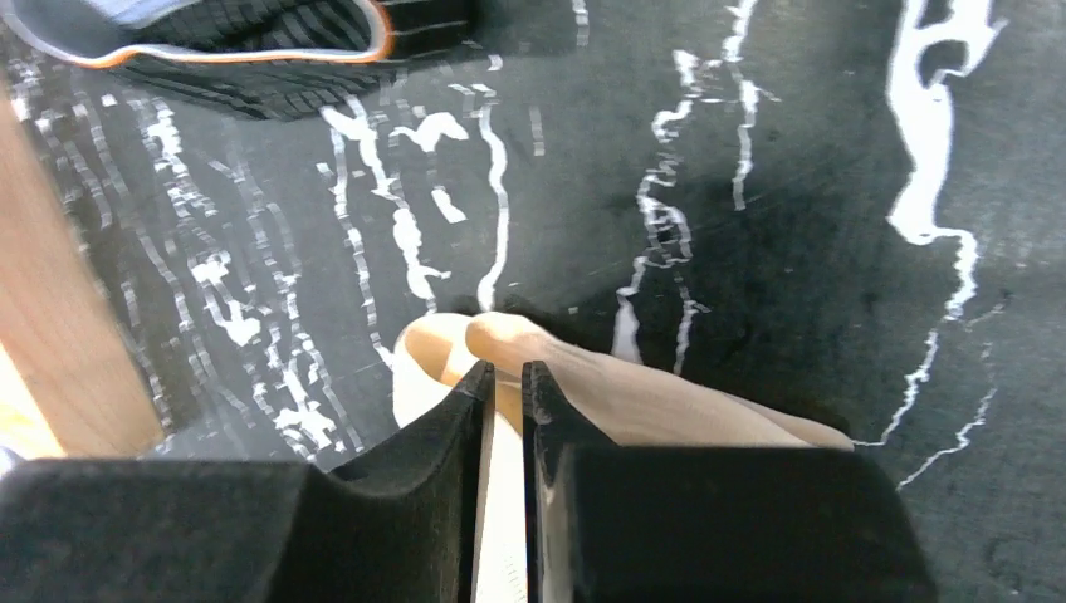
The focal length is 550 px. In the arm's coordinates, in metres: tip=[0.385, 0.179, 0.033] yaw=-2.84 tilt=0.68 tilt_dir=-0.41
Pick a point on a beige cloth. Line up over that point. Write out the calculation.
Beige cloth: at (645, 407)
Where the gripper would land: (508, 369)
Error right in the picture ~ 0.038 m
Error up in the picture ~ -0.002 m
Picture right, in the arm's axes = (cos(yaw), sin(yaw)) = (cos(-2.84), sin(-2.84)) = (-0.955, -0.297)
Picture up, in the arm's axes = (-sin(yaw), cos(yaw)) = (0.297, -0.955)
Move = error right * picture right + error up * picture up = 0.038 * (-0.955, -0.297) + (-0.002) * (0.297, -0.955) = (-0.037, -0.009) m
Goal = tip + move = (0.385, 0.179) + (-0.037, -0.009) = (0.348, 0.170) m
Distance to move = sqrt((-0.037)**2 + (-0.009)**2) = 0.038 m
Lined up before moving (within 0.02 m)? 0.038 >= 0.02, so no
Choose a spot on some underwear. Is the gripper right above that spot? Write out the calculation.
Underwear: at (268, 59)
Where the gripper would land: (508, 369)
Error right in the picture ~ -0.037 m
Error up in the picture ~ 0.077 m
Picture right, in the arm's axes = (cos(yaw), sin(yaw)) = (cos(-2.84), sin(-2.84)) = (-0.955, -0.297)
Picture up, in the arm's axes = (-sin(yaw), cos(yaw)) = (0.297, -0.955)
Move = error right * picture right + error up * picture up = -0.037 * (-0.955, -0.297) + 0.077 * (0.297, -0.955) = (0.058, -0.063) m
Goal = tip + move = (0.385, 0.179) + (0.058, -0.063) = (0.443, 0.116) m
Distance to move = sqrt(0.058**2 + (-0.063)**2) = 0.086 m
Lined up (within 0.02 m)? 0.086 >= 0.02, so no
